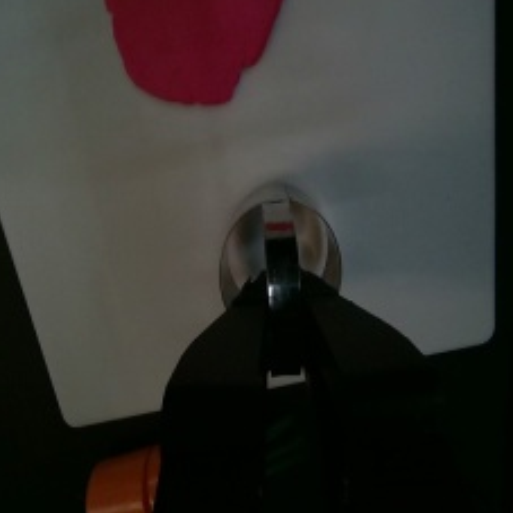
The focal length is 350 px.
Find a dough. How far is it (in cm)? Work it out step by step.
Pixel: (195, 25)
Endpoints: (114, 31), (270, 31)
Span in pixels = 270 - 114 = 156 px
True span ~ 8.2 cm
Distance = focal length * true span / span in pixels = 350 * 8.2 / 156 = 18.4 cm
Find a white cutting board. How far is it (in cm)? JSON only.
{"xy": [392, 93], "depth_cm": 18.8}
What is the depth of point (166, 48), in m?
0.18
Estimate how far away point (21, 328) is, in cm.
22.2
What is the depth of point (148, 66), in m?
0.19
